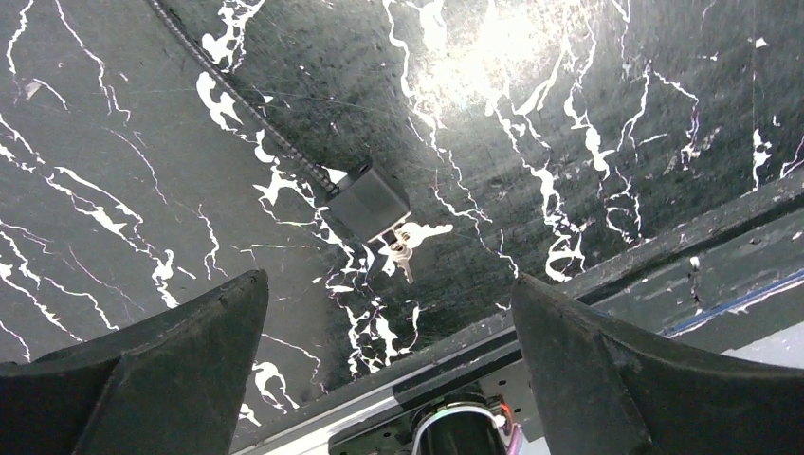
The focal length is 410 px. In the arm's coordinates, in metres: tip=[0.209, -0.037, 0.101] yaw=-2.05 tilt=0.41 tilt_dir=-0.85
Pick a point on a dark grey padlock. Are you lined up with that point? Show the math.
Dark grey padlock: at (369, 203)
Going straight down, the gripper lands at: (368, 201)
Error right in the image ≈ 0.001 m
Error up in the image ≈ -0.002 m
Image right, in the arm's axes = (cos(yaw), sin(yaw)) = (cos(-2.05), sin(-2.05)) = (-0.461, -0.887)
Image up, in the arm's axes = (-sin(yaw), cos(yaw)) = (0.887, -0.461)
Move = error right × image right + error up × image up = 0.001 × (-0.461, -0.887) + (-0.002) × (0.887, -0.461) = (-0.002, 0.000) m
Target = tip + move = (0.209, -0.037) + (-0.002, 0.000) = (0.207, -0.037) m
Distance to move = √((-0.002)² + 0.000²) = 0.002 m
Lined up (within 0.02 m)? 0.002 < 0.02, so yes
